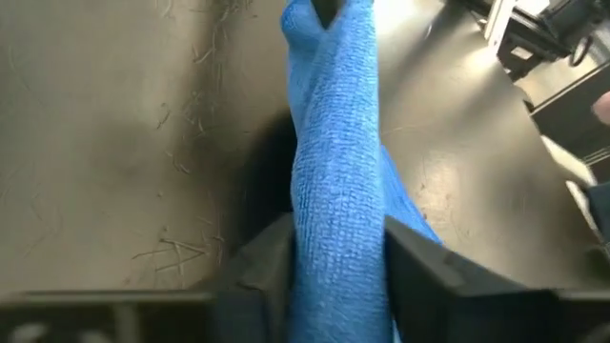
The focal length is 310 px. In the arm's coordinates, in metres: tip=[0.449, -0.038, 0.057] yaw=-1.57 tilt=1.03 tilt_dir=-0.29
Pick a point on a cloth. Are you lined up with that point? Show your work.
Cloth: pixel (333, 191)
Spot straight below the gripper: (335, 228)
Gap right in the image ≈ -0.013 m
Gap up in the image ≈ -0.001 m
Image right, in the arm's axes = (cos(yaw), sin(yaw)) = (cos(-1.57), sin(-1.57)) = (0.001, -1.000)
Image up, in the arm's axes = (-sin(yaw), cos(yaw)) = (1.000, 0.001)
Move = gap right × image right + gap up × image up = -0.013 × (0.001, -1.000) + (-0.001) × (1.000, 0.001) = (-0.001, 0.013) m
New position = tip + move = (0.449, -0.038) + (-0.001, 0.013) = (0.448, -0.025) m
Length of the move = √((-0.001)² + 0.013²) = 0.013 m
Lined up (within 0.02 m)? 0.013 < 0.02, so yes
